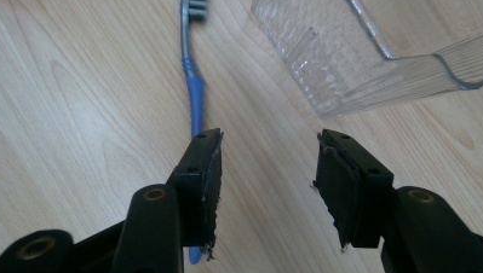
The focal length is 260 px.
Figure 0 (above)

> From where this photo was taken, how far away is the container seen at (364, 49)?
In camera coordinates, the container seen at (364, 49) has a depth of 11 cm.
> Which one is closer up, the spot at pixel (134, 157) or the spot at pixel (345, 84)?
The nearer to the camera, of the spot at pixel (134, 157) and the spot at pixel (345, 84), is the spot at pixel (345, 84).
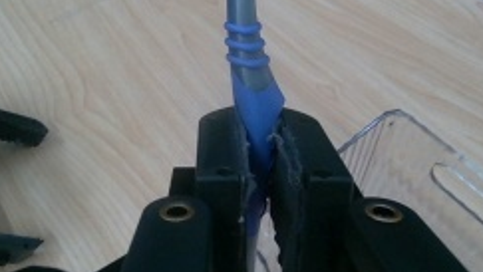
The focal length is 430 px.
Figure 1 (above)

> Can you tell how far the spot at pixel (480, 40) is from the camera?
The distance between the lens and the spot at pixel (480, 40) is 38 cm.
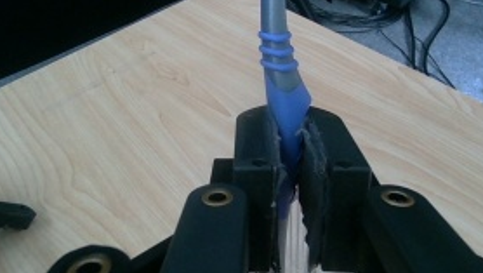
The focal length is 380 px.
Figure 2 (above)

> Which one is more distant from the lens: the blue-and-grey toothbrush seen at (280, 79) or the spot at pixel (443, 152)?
Out of the blue-and-grey toothbrush seen at (280, 79) and the spot at pixel (443, 152), the one further from the camera is the spot at pixel (443, 152).
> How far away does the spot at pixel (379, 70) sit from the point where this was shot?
The depth of the spot at pixel (379, 70) is 42 cm.
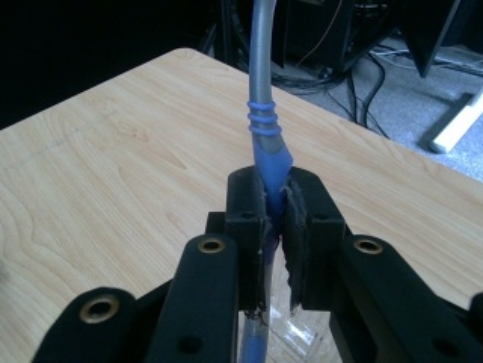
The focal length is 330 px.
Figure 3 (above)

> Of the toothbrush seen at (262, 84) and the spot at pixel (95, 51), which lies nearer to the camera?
Of the toothbrush seen at (262, 84) and the spot at pixel (95, 51), the one in front from the camera's view is the toothbrush seen at (262, 84).
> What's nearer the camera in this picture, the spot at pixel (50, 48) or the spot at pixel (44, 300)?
Between the spot at pixel (50, 48) and the spot at pixel (44, 300), the lens is nearest to the spot at pixel (44, 300).
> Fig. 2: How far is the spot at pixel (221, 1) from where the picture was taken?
The z-distance from the camera to the spot at pixel (221, 1) is 55 cm.
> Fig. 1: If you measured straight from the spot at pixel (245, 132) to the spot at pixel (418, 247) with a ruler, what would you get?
As the crow flies, the spot at pixel (245, 132) to the spot at pixel (418, 247) is 4 cm.
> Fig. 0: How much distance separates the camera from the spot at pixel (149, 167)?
From where the picture was taken, the spot at pixel (149, 167) is about 17 cm away.
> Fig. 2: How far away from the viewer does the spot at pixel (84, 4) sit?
The spot at pixel (84, 4) lies at roughly 122 cm from the camera.
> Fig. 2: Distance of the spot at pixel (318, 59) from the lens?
The spot at pixel (318, 59) is at a depth of 44 cm.
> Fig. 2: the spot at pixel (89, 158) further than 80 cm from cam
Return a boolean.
False
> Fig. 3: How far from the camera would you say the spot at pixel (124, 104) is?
In camera coordinates, the spot at pixel (124, 104) has a depth of 45 cm.
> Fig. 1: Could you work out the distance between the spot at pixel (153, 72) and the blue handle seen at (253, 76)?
The blue handle seen at (253, 76) lies at a distance from the spot at pixel (153, 72) of about 28 cm.
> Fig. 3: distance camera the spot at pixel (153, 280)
The distance from the camera to the spot at pixel (153, 280) is 28 cm.
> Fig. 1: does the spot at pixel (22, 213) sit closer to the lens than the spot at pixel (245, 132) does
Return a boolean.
False
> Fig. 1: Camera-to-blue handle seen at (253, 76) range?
The depth of the blue handle seen at (253, 76) is 9 cm.
